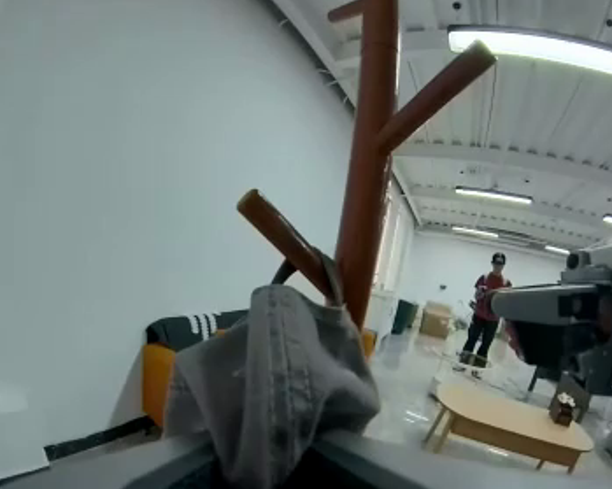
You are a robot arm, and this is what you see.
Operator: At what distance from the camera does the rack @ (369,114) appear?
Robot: approximately 20 centimeters
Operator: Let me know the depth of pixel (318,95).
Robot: approximately 207 centimeters
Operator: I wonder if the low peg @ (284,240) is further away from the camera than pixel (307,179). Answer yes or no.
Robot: no
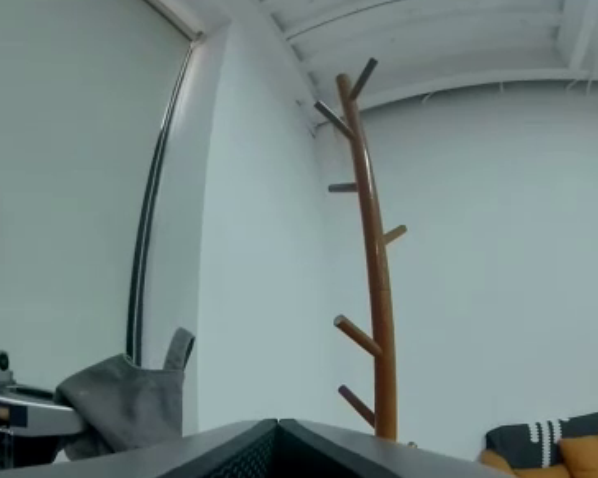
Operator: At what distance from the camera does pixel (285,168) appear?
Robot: approximately 114 centimeters
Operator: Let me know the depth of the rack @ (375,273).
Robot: approximately 35 centimeters
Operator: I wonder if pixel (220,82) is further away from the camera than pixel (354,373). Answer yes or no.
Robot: no
